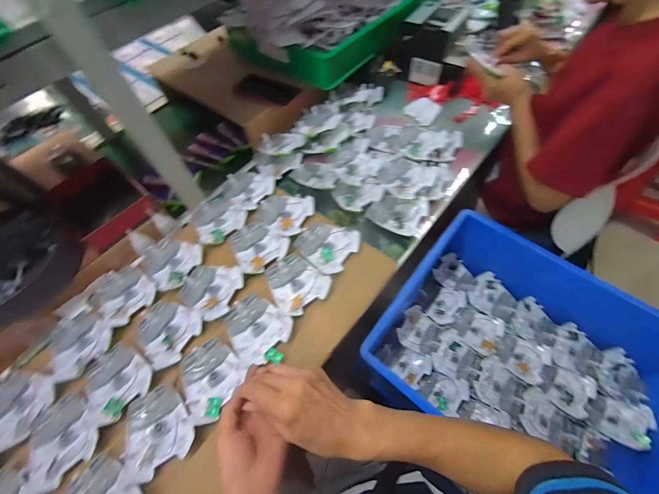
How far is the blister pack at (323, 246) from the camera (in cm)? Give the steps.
Edges: (300, 233), (343, 269)
Physical span ≈ 10.7 cm
Apparent span = sqrt((343 - 300)^2 + (269 - 233)^2) = 56 px
Focal length ≈ 290 px
Distance from the camera = focal length * physical span / apparent span = 290 * 10.7 / 56 = 55.4 cm
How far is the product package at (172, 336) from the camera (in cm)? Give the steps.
Edges: (158, 302), (158, 370)
Physical span ≈ 11.6 cm
Apparent span = 370 - 302 = 68 px
Distance from the camera = focal length * physical span / apparent span = 290 * 11.6 / 68 = 49.5 cm
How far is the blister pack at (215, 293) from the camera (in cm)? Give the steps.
Edges: (181, 288), (241, 288)
Physical span ≈ 11.0 cm
Apparent span = 241 - 181 = 60 px
Distance from the camera = focal length * physical span / apparent span = 290 * 11.0 / 60 = 53.2 cm
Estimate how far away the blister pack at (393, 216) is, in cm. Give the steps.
Edges: (365, 210), (425, 219)
Physical span ≈ 12.3 cm
Apparent span = sqrt((425 - 365)^2 + (219 - 210)^2) = 61 px
Distance from the camera = focal length * physical span / apparent span = 290 * 12.3 / 61 = 58.5 cm
